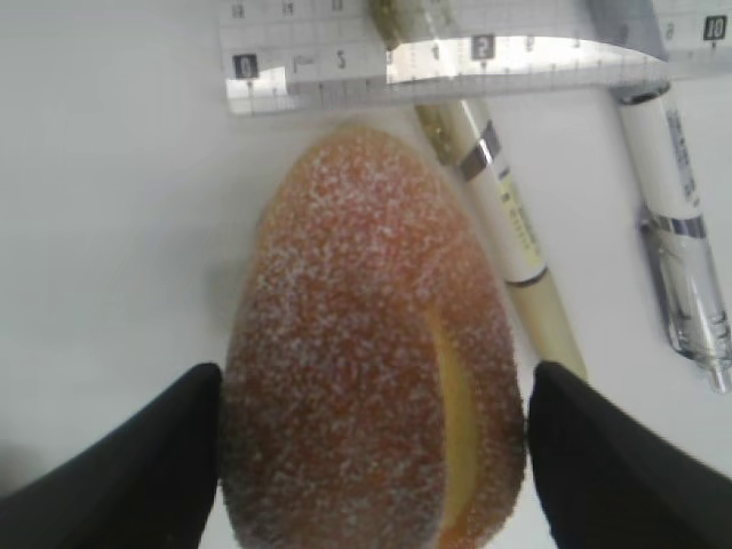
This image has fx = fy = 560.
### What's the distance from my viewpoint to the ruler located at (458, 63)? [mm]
122 mm.

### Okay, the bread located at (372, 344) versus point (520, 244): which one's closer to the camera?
The bread located at (372, 344).

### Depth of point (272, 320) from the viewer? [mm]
94 mm.

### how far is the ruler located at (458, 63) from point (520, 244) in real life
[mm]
46 mm.

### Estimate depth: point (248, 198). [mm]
139 mm.

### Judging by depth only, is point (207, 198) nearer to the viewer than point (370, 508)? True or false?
False.

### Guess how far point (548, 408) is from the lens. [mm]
107 mm.

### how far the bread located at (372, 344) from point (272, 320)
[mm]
17 mm.

